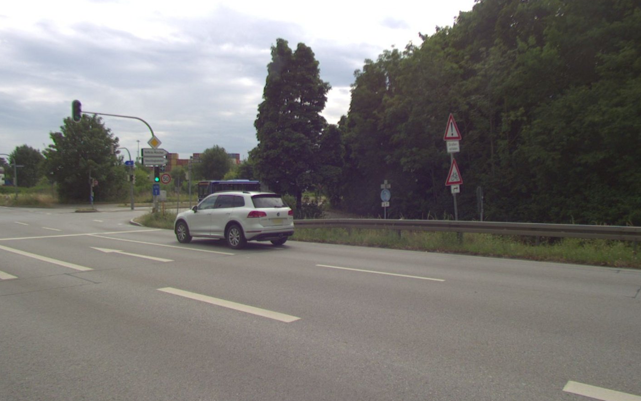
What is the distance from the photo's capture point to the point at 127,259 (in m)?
11.4

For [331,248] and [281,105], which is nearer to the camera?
[331,248]

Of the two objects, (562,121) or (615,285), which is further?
(562,121)

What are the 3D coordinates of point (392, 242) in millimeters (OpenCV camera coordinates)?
(2115, 1202, 13595)

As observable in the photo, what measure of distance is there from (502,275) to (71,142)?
5619 cm

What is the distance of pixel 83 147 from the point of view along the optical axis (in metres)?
51.9

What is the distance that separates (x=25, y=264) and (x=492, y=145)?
21716 millimetres

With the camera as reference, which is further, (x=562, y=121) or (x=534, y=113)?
(x=534, y=113)

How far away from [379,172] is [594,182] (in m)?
16.3

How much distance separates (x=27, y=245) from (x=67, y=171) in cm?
4160

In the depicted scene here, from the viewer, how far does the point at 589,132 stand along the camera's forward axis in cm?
1917

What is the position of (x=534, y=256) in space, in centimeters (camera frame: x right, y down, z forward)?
(502, 129, 1092)

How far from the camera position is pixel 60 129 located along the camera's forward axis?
175ft

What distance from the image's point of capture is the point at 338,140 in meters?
28.6

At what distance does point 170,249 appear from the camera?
13.7 metres

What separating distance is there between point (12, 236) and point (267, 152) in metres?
13.8

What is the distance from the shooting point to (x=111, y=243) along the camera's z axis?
626 inches

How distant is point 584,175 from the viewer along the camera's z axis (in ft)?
69.2

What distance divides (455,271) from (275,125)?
66.5 feet

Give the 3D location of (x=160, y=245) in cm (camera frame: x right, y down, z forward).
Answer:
(-529, 145, 1488)

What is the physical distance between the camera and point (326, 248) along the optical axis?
1375cm

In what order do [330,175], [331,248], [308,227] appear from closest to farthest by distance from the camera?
1. [308,227]
2. [331,248]
3. [330,175]

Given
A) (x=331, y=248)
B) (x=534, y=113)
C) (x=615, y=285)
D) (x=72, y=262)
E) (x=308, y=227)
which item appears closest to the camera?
(x=615, y=285)
